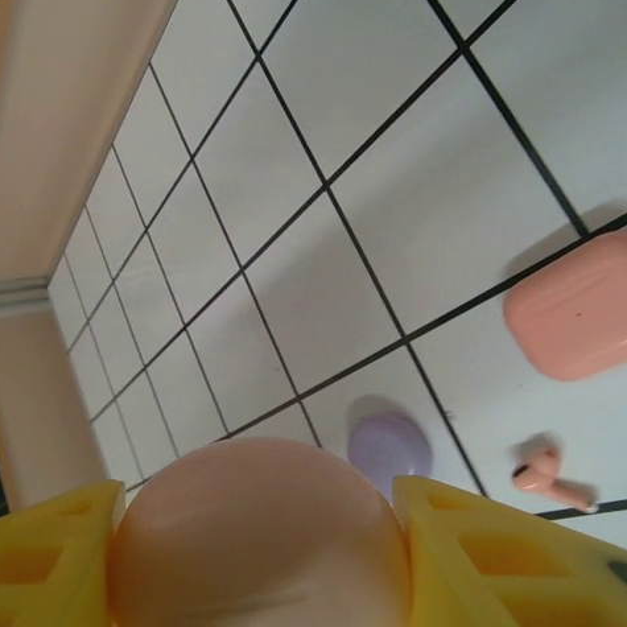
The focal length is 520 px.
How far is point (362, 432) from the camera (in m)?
0.287
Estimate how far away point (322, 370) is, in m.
0.331
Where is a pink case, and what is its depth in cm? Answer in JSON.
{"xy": [593, 310], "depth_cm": 18.8}
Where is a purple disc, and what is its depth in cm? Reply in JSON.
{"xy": [387, 445], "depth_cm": 27.5}
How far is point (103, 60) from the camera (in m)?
0.451
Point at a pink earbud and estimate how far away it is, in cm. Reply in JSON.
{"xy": [536, 475], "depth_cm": 22.3}
